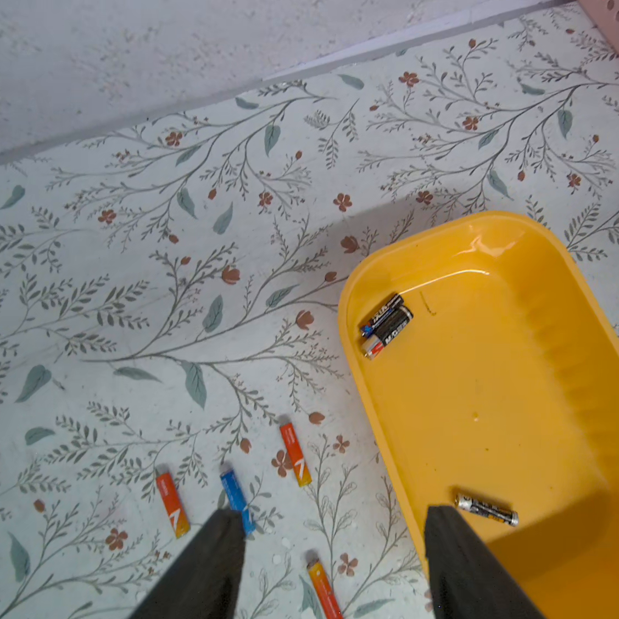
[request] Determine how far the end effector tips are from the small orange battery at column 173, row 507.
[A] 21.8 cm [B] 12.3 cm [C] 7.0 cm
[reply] A
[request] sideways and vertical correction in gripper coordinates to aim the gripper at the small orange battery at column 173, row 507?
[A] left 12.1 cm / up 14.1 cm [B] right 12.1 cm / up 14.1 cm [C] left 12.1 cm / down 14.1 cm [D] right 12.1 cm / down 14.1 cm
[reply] C
